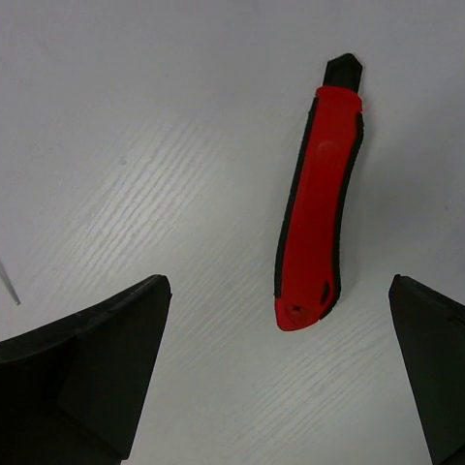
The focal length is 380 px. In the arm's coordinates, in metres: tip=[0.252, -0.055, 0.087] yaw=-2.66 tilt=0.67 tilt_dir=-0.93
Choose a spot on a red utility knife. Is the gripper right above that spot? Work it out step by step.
Red utility knife: at (307, 280)
Where the gripper would land: (294, 244)
Offset right in the picture ≈ 0.008 m
Offset up in the picture ≈ -0.021 m
Picture right, in the arm's axes = (cos(yaw), sin(yaw)) = (cos(-2.66), sin(-2.66)) = (-0.886, -0.463)
Picture up, in the arm's axes = (-sin(yaw), cos(yaw)) = (0.463, -0.886)
Move = offset right × picture right + offset up × picture up = 0.008 × (-0.886, -0.463) + (-0.021) × (0.463, -0.886) = (-0.017, 0.015) m
Goal = tip + move = (0.252, -0.055) + (-0.017, 0.015) = (0.235, -0.040) m
Distance to move = √((-0.017)² + 0.015²) = 0.023 m
Lined up (within 0.02 m)? 0.023 ≥ 0.02, so no
